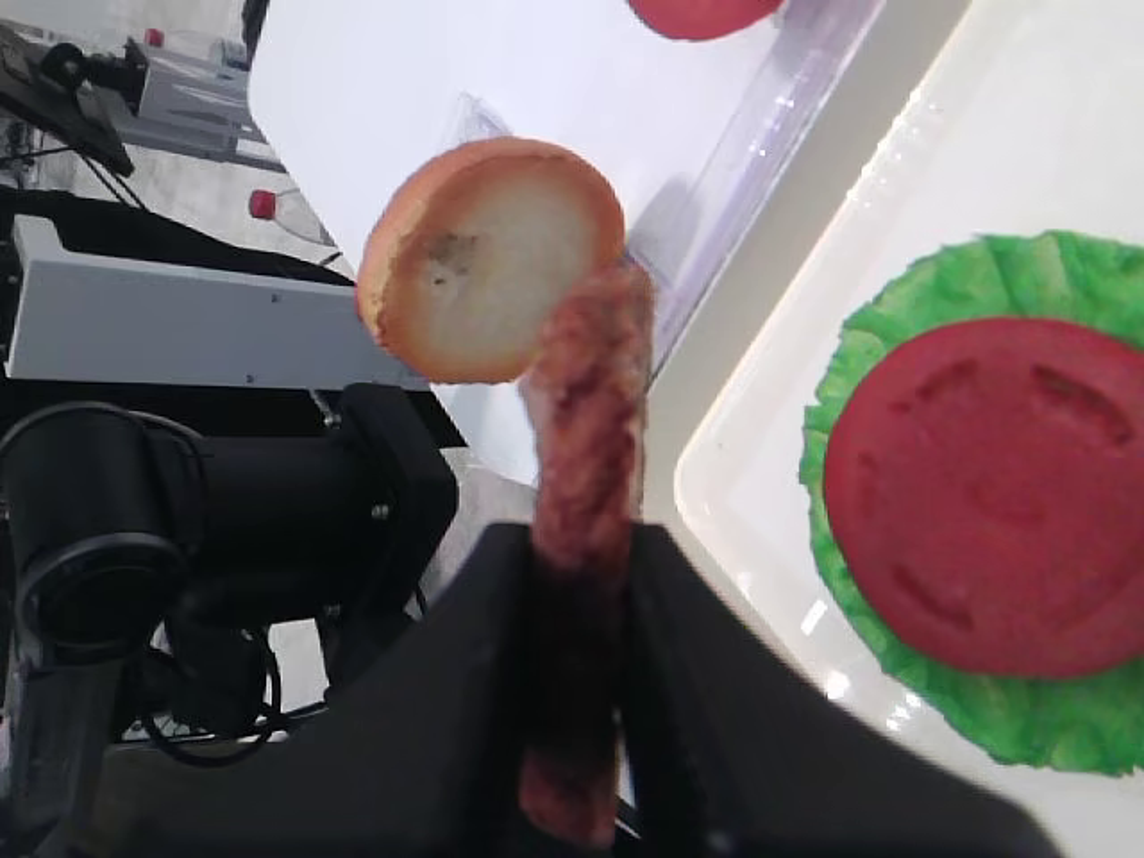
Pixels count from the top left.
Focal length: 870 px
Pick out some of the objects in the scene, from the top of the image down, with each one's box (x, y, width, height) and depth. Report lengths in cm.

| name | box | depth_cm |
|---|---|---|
| white tray | [676, 0, 468, 858] | 22.7 |
| white tray | [250, 0, 631, 483] | 31.7 |
| clear plastic bottle | [143, 29, 107, 43] | 135.9 |
| bread bun | [358, 138, 266, 245] | 29.0 |
| green lettuce leaf | [799, 232, 345, 544] | 18.7 |
| red tomato slice | [824, 318, 320, 359] | 20.0 |

